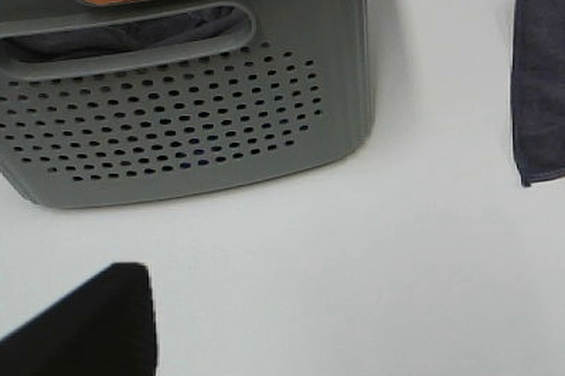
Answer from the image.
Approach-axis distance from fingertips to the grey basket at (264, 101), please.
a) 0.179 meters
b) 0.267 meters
b)
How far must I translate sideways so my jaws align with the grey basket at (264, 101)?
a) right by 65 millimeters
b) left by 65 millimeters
b)
